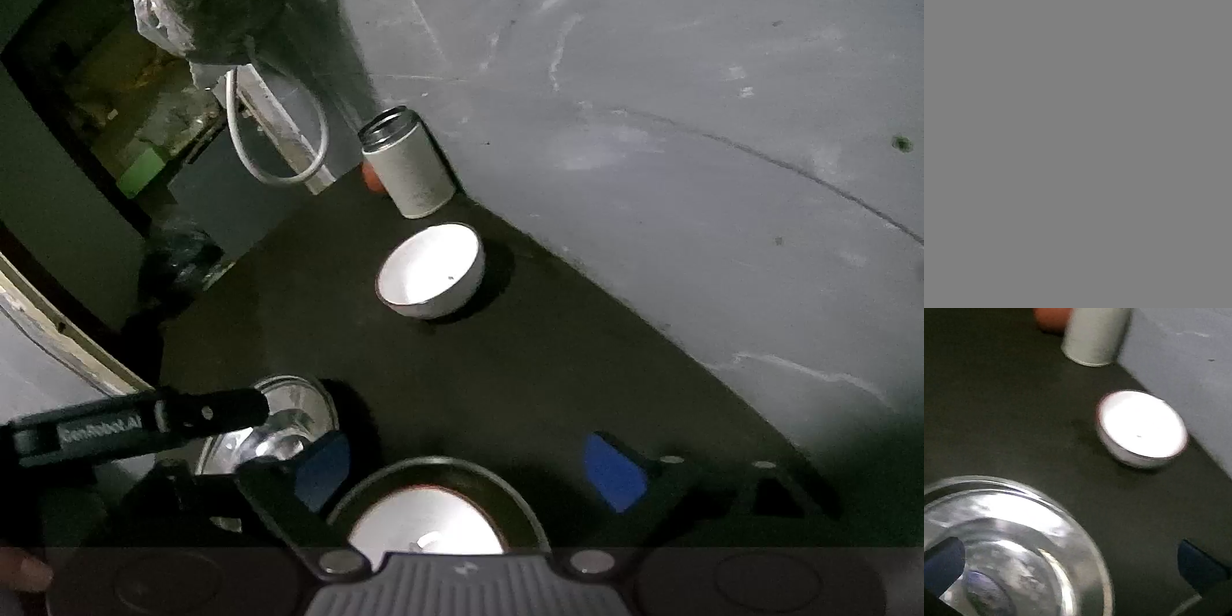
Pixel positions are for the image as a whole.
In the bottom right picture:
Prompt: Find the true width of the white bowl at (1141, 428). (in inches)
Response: 3.5 inches

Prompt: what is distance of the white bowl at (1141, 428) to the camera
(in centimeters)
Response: 33.9 centimeters

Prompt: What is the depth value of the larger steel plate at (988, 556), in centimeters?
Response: 23.8 centimeters

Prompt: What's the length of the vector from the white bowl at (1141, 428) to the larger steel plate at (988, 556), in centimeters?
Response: 19.8 centimeters

